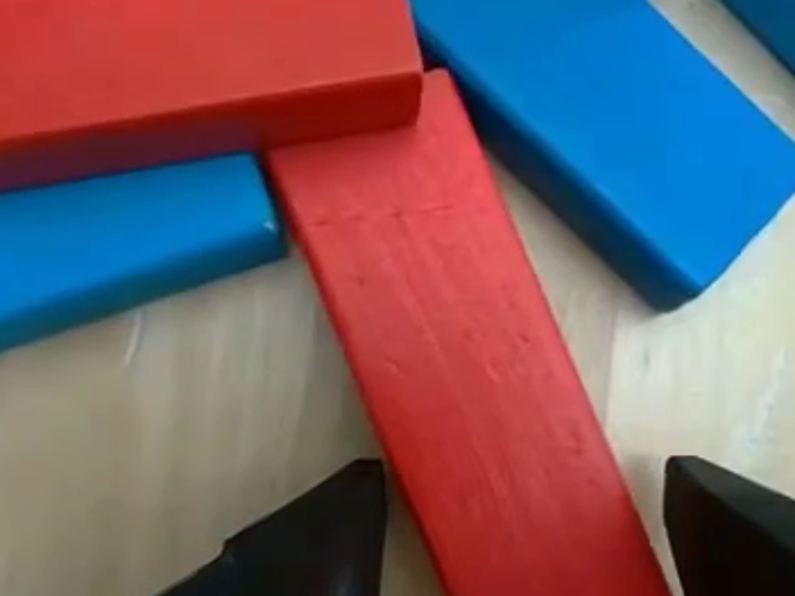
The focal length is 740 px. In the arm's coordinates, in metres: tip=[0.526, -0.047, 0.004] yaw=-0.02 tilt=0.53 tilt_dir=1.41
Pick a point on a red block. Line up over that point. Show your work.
Red block: at (485, 481)
Spot straight below the gripper: (523, 484)
Offset right in the image ≈ -0.007 m
Offset up in the image ≈ 0.000 m
Image right, in the arm's axes = (cos(yaw), sin(yaw)) = (cos(-0.02), sin(-0.02)) = (1.000, -0.020)
Image up, in the arm's axes = (-sin(yaw), cos(yaw)) = (0.020, 1.000)
Move = offset right × image right + offset up × image up = -0.007 × (1.000, -0.020) + 0.000 × (0.020, 1.000) = (-0.007, 0.000) m
Target = tip + move = (0.526, -0.047) + (-0.007, 0.000) = (0.519, -0.047) m
Distance to move = √((-0.007)² + 0.000²) = 0.007 m
Lined up already (within 0.02 m)? 0.007 < 0.02, so yes
